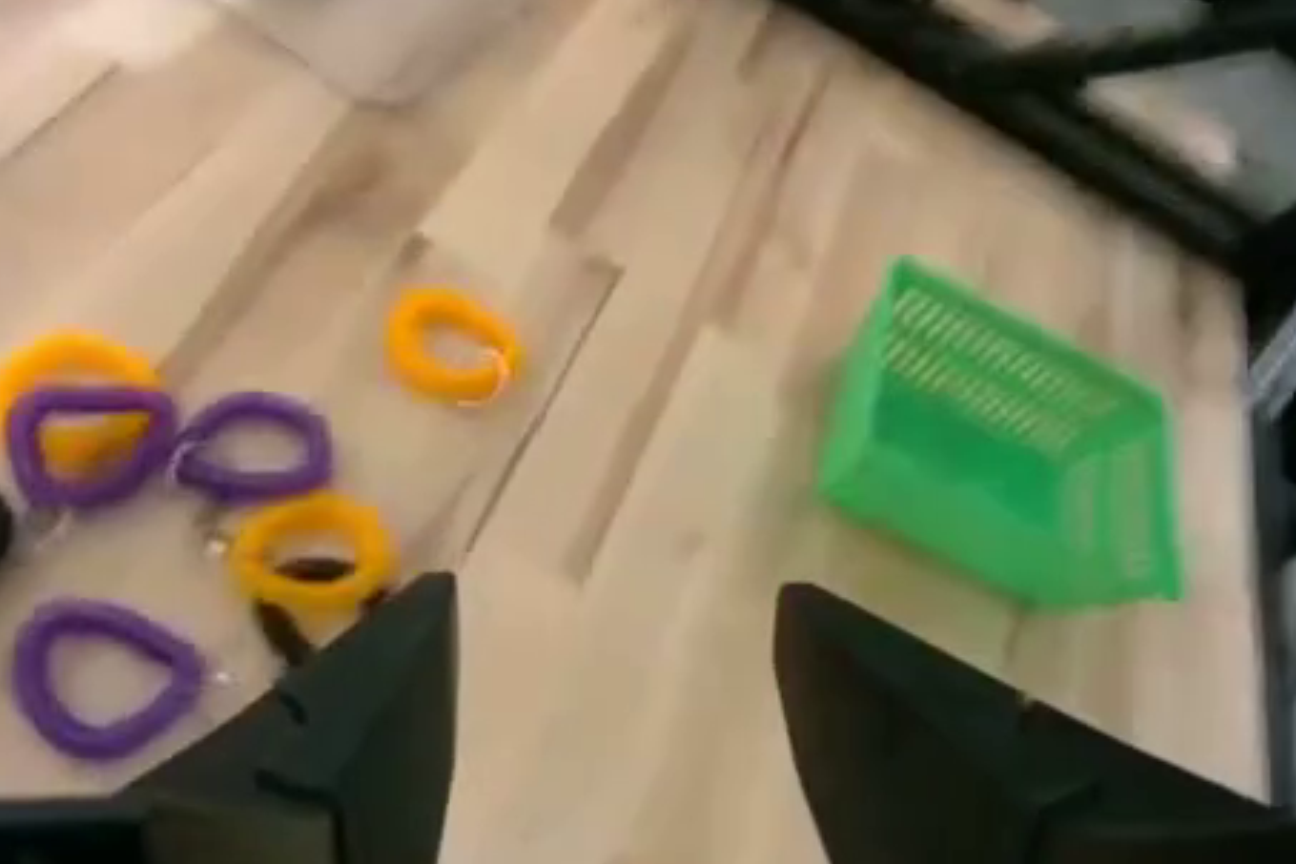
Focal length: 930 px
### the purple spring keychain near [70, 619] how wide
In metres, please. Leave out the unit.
0.051

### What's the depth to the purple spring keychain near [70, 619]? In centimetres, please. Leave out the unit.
27.9

